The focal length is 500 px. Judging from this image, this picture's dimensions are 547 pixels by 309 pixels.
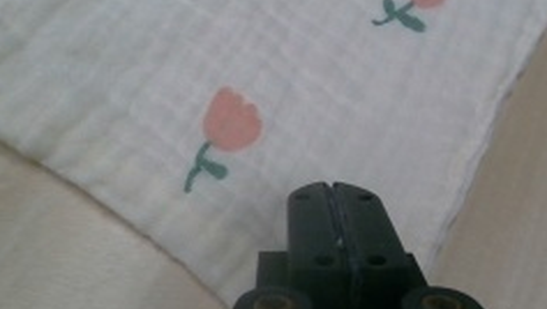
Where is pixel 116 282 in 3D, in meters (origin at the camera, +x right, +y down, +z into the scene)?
(-0.034, 0.028, 0.107)

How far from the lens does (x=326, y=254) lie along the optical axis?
0.081m

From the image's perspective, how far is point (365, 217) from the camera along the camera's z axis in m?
0.090

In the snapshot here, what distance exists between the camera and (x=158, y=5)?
13.8 centimetres

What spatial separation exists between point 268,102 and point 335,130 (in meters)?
0.019

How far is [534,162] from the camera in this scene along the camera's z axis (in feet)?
0.455

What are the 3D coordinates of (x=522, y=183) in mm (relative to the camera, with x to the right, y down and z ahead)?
(68, 8, 135)

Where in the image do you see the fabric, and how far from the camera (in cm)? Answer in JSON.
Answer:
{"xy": [139, 31], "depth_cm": 13.4}

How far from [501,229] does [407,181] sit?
2.8 cm

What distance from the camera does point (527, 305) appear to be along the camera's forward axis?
0.397 feet

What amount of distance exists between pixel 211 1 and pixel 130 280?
0.079m

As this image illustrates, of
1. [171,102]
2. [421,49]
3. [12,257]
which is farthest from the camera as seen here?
[421,49]

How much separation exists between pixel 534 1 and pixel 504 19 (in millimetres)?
15

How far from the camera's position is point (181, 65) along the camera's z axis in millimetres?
132

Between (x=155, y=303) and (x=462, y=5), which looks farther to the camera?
(x=462, y=5)

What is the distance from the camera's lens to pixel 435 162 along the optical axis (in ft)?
0.437

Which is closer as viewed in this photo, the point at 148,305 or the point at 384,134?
the point at 148,305

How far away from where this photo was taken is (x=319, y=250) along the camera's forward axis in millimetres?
82
